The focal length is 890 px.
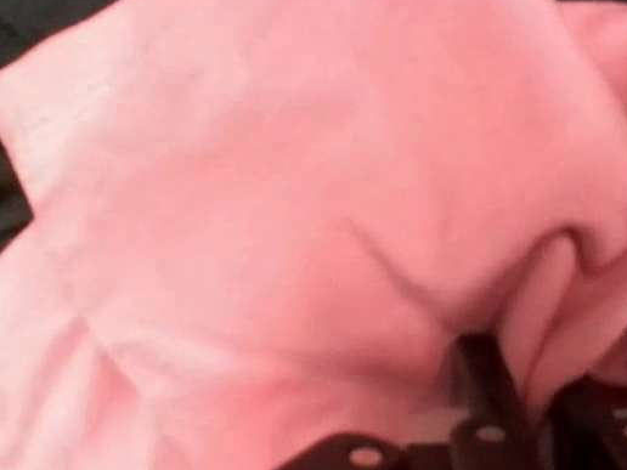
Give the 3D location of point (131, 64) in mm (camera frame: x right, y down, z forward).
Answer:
(-37, -35, 185)

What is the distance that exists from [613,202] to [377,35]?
0.05 meters

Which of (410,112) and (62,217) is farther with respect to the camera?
(62,217)

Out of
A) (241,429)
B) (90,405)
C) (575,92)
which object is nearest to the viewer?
(575,92)

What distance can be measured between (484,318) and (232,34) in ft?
0.24

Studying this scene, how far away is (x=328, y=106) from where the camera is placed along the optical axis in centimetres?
17.0

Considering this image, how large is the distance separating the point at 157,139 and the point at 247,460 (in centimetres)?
6.8

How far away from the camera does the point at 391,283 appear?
17.0 centimetres

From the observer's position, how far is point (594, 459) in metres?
0.13

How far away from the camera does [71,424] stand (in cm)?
20.1

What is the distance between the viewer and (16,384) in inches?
8.11

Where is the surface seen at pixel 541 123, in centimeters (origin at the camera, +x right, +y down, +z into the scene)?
(4.0, -1.9, 15.5)

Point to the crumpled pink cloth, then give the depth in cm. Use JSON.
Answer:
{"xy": [301, 135], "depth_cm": 17.3}

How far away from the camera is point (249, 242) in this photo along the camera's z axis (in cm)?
17.9

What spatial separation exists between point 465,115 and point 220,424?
0.08m

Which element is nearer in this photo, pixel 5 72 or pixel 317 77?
pixel 317 77

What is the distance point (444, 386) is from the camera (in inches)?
6.68

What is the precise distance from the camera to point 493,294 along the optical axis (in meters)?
0.16
